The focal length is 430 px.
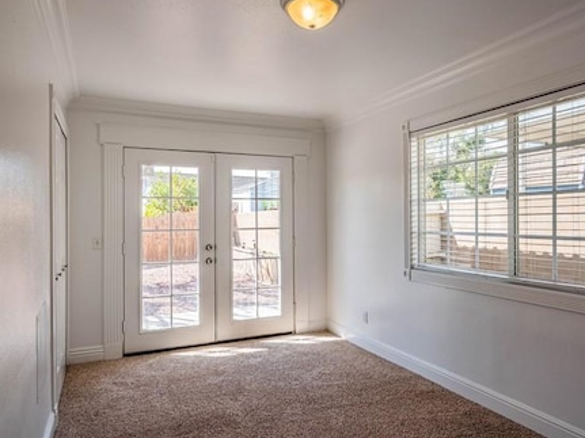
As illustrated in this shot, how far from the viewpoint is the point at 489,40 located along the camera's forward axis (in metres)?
2.68

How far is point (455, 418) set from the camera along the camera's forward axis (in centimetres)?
281

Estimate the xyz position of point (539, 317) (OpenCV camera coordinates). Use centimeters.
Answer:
(151, 61, 261)

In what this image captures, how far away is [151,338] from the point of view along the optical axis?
4288 mm

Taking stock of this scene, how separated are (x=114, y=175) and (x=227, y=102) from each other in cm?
127

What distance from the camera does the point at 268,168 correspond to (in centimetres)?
477

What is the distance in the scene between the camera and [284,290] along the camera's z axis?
4.89m

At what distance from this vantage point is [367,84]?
11.8 feet

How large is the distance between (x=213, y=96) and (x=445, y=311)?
2727 mm

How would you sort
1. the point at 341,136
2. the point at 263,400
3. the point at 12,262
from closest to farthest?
1. the point at 12,262
2. the point at 263,400
3. the point at 341,136

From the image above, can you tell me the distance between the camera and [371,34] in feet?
8.63

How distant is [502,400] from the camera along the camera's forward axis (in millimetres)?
2843

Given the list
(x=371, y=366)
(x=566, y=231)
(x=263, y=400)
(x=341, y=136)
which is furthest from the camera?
(x=341, y=136)

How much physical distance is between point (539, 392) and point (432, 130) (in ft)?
6.55

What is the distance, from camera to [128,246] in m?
4.19

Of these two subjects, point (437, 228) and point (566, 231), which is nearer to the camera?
point (566, 231)

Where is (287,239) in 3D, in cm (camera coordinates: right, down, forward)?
(-6, 23, 489)

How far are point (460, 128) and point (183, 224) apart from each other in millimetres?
2747

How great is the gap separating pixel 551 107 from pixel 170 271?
353 centimetres

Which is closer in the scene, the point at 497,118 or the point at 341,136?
the point at 497,118

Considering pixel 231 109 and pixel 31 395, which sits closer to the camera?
pixel 31 395

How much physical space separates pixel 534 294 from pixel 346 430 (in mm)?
1425

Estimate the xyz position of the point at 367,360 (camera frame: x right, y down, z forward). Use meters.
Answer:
(0.69, 1.30, 3.98)
